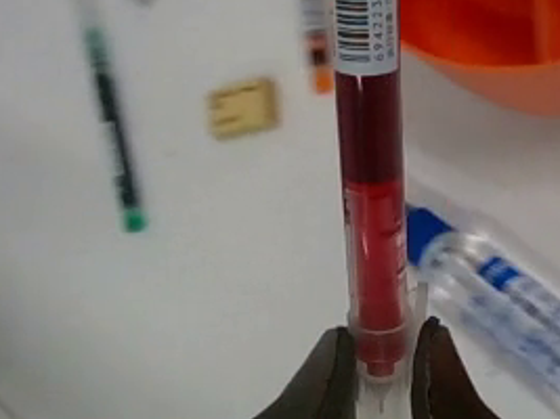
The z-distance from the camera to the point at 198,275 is 16.2 in.
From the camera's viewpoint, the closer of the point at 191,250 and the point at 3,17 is the point at 191,250.
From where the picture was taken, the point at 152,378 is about 16.5 in away.
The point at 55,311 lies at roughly 18.0 in from the camera.
